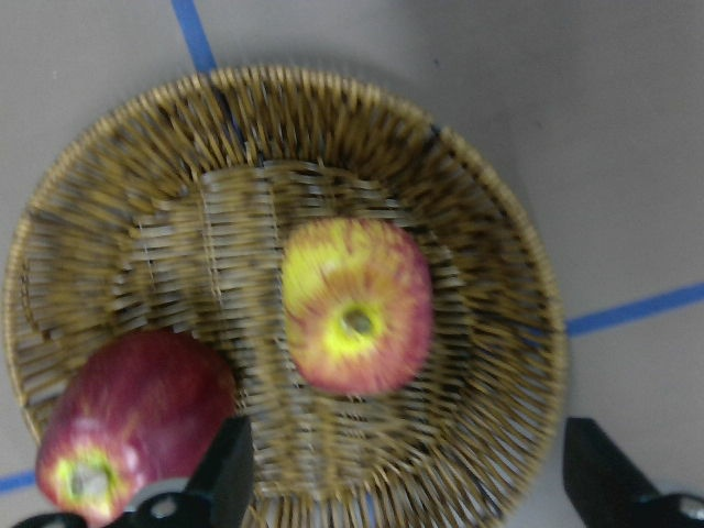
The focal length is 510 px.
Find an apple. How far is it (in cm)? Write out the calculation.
Location: (355, 274)
Endpoints: (356, 219), (356, 394)
Apparent size = 394 - 219 = 175 px
True size: about 6.7 cm
Distance from the camera = focal length * true size / apparent size = 510 * 6.7 / 175 = 19.5 cm
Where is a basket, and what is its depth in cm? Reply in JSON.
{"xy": [157, 224], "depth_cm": 24.4}
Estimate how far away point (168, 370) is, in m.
0.21
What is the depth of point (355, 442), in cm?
26.9
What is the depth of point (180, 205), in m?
0.24
